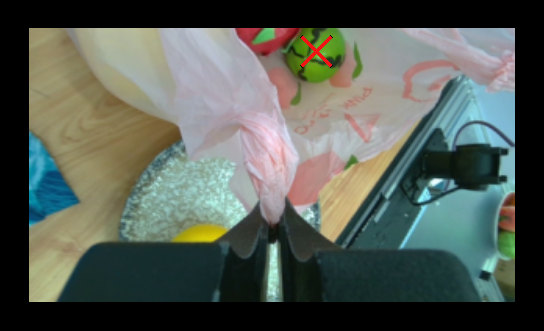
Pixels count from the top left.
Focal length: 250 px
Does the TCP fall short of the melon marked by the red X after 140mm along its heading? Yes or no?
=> Yes.
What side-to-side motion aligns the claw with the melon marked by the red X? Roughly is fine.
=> Right 51mm.
